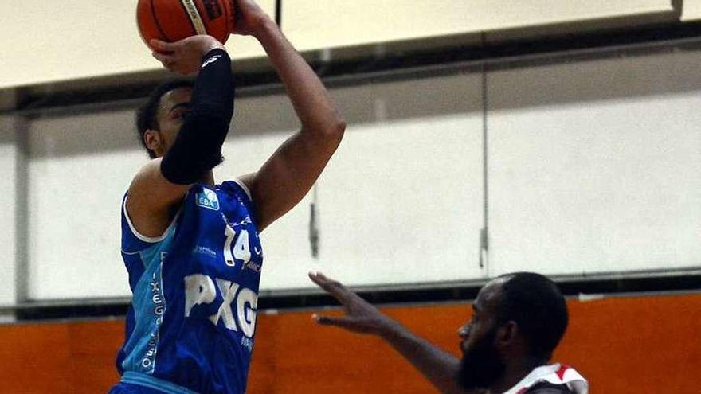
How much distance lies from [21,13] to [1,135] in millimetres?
1084

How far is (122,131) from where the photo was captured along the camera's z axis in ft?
52.4

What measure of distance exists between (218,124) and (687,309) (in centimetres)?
691

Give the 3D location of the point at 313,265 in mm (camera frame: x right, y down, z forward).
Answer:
(-241, 446, 14344)

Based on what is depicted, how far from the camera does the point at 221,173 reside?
49.8ft

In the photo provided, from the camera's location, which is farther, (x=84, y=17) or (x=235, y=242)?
(x=84, y=17)

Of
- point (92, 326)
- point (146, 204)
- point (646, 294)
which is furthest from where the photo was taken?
point (92, 326)

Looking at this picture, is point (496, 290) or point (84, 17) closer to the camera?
point (496, 290)

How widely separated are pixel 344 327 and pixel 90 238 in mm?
9612

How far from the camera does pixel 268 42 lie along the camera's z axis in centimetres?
645

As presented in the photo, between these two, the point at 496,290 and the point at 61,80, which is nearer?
the point at 496,290

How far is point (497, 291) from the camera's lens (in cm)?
590

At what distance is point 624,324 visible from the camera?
12.2m

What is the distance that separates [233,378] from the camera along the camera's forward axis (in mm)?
5836

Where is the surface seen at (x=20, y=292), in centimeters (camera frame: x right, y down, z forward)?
(-241, 70, 1609)

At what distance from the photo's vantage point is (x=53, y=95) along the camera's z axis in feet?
54.1

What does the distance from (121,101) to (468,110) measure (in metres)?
3.28

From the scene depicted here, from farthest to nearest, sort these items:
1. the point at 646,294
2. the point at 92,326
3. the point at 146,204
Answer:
1. the point at 92,326
2. the point at 646,294
3. the point at 146,204

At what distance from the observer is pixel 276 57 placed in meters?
6.48

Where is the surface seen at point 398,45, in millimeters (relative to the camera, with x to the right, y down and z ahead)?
(315, -989, 14391)

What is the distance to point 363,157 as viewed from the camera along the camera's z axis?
1430cm

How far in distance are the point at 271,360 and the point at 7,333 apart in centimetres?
239

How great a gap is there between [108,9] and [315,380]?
352 centimetres
